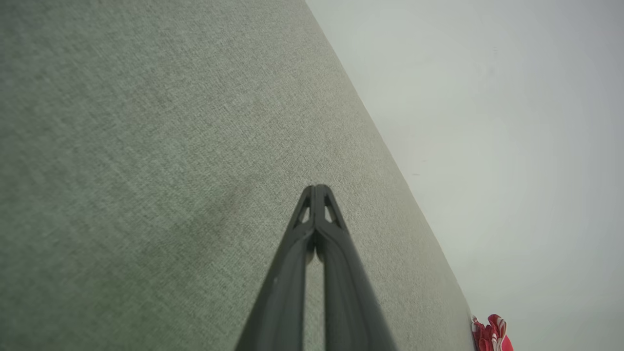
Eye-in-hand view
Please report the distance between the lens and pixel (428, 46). That's 49.2 centimeters.
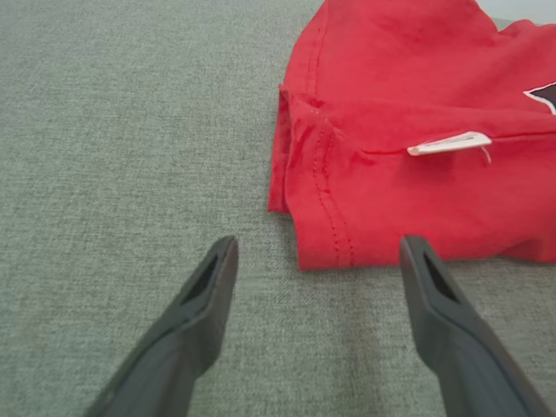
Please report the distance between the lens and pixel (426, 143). That's 16.1 centimeters.
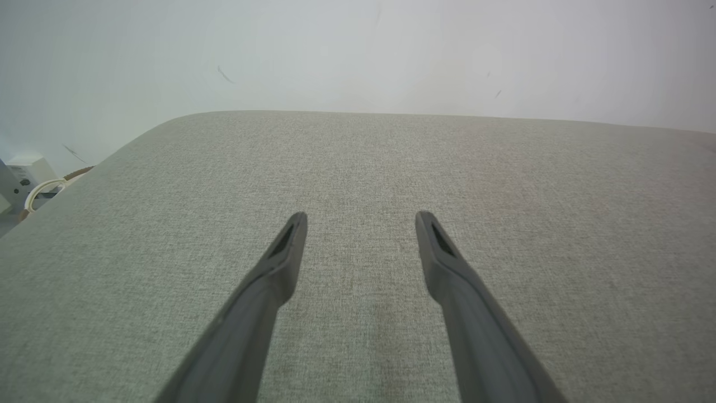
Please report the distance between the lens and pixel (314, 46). That's 50.1 centimeters.
